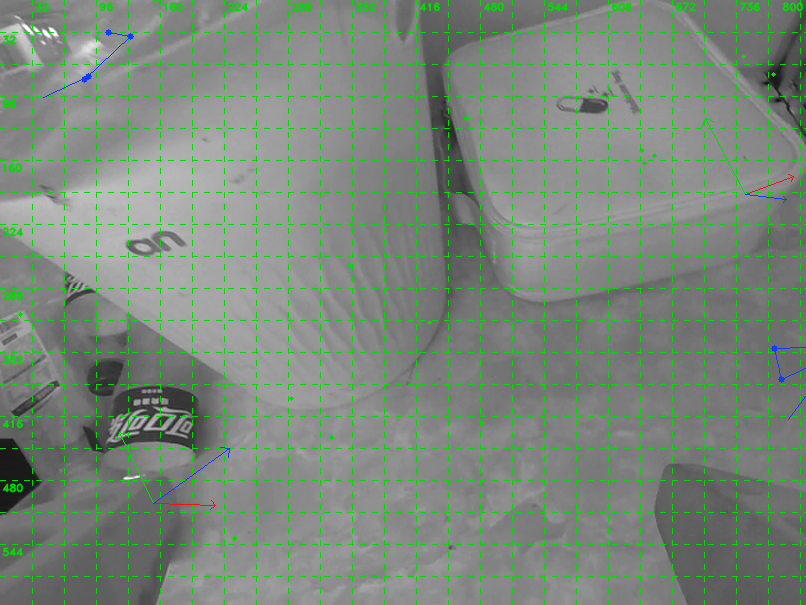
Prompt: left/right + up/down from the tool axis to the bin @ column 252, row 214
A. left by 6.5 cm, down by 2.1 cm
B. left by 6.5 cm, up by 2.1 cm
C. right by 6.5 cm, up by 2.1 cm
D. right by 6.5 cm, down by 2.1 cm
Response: B.

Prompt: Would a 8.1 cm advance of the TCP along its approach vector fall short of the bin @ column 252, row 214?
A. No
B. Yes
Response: B.

